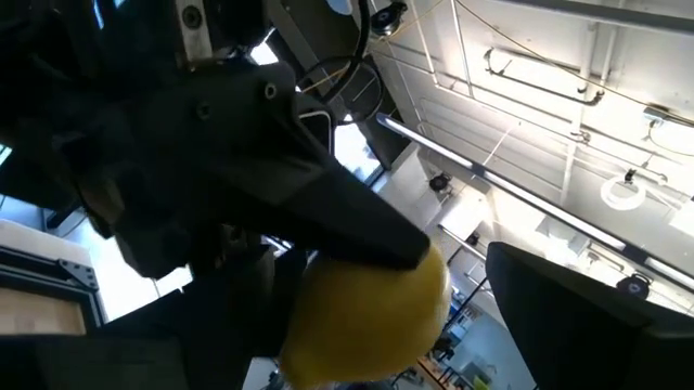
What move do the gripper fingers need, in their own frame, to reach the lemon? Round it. 1 cm to the left, 0 cm down and 3 cm back
